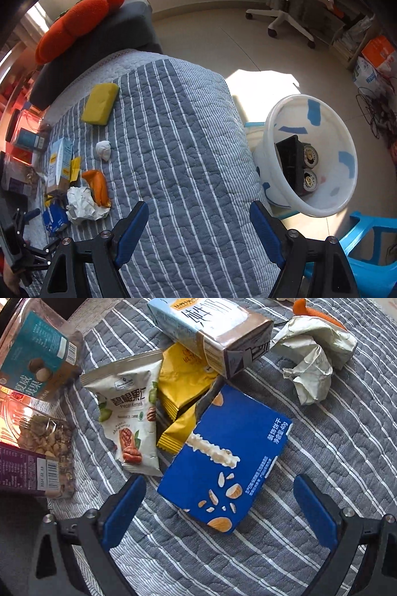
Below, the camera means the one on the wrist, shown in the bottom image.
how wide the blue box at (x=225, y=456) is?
5.6 centimeters

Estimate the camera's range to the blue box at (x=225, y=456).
11.1 centimeters

